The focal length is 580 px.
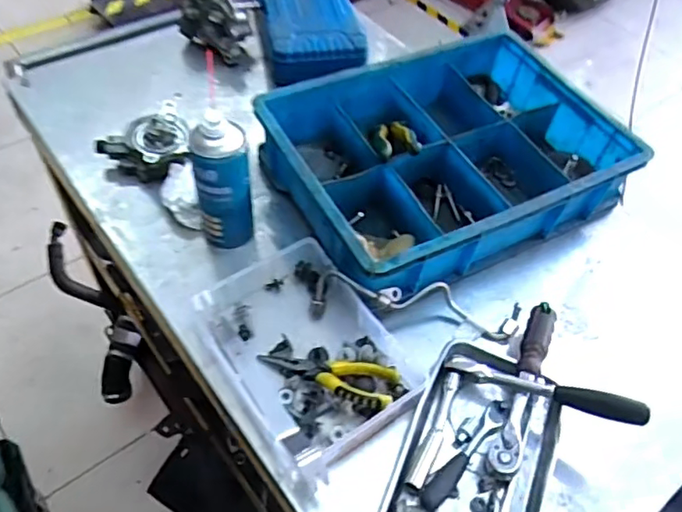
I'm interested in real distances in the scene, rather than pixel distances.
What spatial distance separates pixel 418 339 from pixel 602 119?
1.258ft

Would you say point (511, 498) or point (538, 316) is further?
point (538, 316)

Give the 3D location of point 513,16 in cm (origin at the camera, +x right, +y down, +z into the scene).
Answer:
(68.6, -95.2, 230.9)

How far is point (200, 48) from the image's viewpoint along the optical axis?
0.954m

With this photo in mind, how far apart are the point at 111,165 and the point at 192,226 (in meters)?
0.159

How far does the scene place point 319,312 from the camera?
26.27 inches

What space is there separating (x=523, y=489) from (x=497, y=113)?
495 mm

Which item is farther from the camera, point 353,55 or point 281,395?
point 353,55

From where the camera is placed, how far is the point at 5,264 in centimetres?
156.8

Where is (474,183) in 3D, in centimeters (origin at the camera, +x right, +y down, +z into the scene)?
(16.8, -9.1, 73.5)

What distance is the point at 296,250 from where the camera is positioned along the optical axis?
0.686m

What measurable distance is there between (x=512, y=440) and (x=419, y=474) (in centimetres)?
9.9

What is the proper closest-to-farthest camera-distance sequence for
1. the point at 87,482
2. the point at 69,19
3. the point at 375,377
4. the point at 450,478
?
the point at 450,478
the point at 375,377
the point at 87,482
the point at 69,19

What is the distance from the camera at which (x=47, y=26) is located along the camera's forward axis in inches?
82.61

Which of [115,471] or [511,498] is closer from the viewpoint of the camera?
[511,498]

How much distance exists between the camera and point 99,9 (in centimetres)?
210.7

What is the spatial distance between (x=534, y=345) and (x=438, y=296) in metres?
0.119

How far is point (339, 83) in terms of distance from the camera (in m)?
0.783

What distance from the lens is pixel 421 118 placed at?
788 mm

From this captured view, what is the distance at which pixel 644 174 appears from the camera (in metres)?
2.536

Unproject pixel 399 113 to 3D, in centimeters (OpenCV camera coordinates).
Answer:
(8.3, -20.0, 81.8)

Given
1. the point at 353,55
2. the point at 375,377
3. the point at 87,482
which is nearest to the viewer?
the point at 375,377

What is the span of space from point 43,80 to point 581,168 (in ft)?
2.605
